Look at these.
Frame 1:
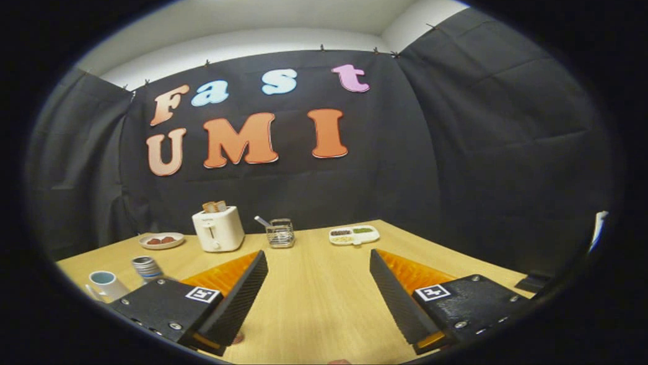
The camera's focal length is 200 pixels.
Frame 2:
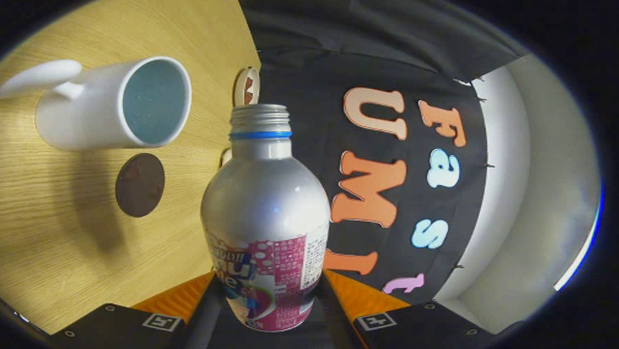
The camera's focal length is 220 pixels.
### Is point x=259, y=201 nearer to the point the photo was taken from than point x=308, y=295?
Yes.

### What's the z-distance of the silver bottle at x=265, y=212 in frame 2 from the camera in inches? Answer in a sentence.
It's about 3.5 inches away.

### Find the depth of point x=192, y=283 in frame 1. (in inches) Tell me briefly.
About 3.1 inches.

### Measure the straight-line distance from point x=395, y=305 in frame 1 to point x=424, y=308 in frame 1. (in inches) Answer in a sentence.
It comes to 1.0 inches.

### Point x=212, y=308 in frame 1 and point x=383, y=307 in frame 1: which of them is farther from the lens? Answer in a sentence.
Point x=383, y=307 in frame 1, it's more distant.

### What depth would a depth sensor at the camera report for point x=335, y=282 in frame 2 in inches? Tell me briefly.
Close to 4.7 inches.

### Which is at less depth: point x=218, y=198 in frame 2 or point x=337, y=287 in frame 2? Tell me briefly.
Closer: point x=218, y=198 in frame 2

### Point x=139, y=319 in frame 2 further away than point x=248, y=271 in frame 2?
No.

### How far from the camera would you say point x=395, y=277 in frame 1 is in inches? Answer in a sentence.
The depth is 3.8 inches.

